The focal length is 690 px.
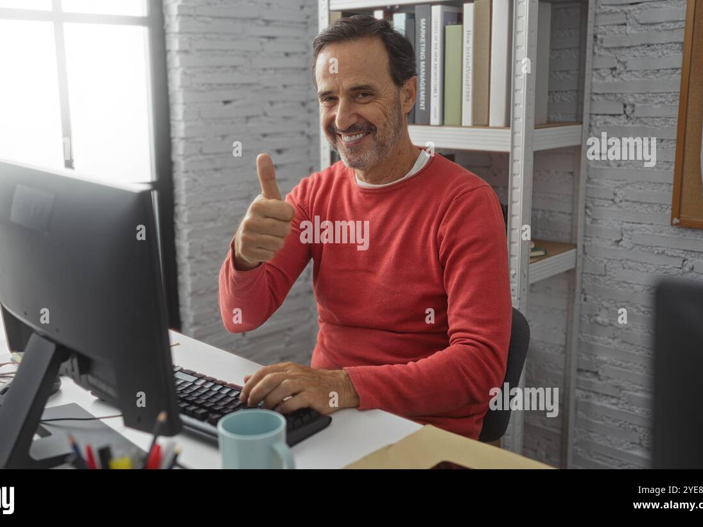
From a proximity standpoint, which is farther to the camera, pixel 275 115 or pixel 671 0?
pixel 275 115

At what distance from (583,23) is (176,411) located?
5.89ft

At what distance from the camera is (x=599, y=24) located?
6.83 ft

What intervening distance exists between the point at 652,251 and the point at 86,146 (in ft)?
6.19

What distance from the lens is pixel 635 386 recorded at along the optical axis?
7.22ft

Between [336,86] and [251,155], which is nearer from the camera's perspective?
[336,86]

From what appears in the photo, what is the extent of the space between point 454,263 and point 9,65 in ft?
5.33

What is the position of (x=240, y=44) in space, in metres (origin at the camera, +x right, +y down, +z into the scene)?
(-0.42, -0.83, 2.61)

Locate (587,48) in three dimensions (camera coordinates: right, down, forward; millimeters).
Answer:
(707, -644, 2098)

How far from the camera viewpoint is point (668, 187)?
205 cm

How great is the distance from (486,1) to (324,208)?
770 mm

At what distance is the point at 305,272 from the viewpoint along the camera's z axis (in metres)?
3.05

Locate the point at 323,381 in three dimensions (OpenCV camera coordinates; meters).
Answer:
(-0.05, 0.20, 1.17)

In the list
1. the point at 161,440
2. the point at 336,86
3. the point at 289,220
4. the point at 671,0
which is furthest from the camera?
the point at 671,0

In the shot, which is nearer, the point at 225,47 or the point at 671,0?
the point at 671,0

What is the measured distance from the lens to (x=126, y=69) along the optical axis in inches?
97.8

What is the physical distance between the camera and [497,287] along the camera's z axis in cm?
139

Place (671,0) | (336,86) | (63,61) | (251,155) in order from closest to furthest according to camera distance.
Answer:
(336,86) < (671,0) < (63,61) < (251,155)

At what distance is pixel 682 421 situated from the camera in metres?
0.59

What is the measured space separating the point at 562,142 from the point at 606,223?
12.2 inches

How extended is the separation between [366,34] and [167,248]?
1323 mm

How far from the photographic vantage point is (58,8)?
2.26 meters

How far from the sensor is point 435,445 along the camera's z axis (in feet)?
3.40
